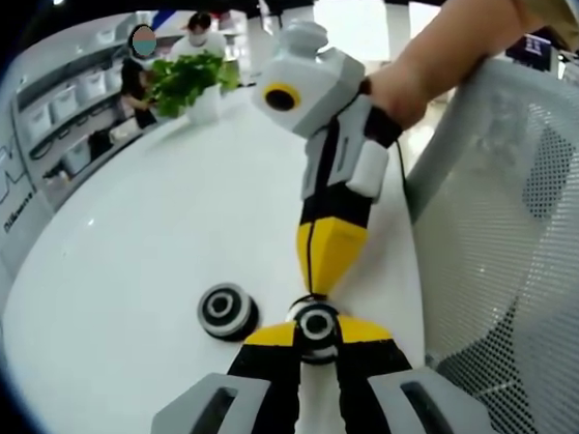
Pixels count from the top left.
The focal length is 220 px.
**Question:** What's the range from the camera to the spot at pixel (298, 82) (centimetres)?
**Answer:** ~12.7 cm

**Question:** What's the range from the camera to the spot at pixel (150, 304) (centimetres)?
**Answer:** ~17.2 cm

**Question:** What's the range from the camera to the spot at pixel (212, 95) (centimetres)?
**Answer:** ~67.0 cm

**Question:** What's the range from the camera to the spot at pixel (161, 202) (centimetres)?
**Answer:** ~31.7 cm

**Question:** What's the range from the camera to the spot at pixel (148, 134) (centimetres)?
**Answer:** ~99.4 cm

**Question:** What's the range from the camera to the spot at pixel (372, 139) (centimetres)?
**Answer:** ~11.7 cm

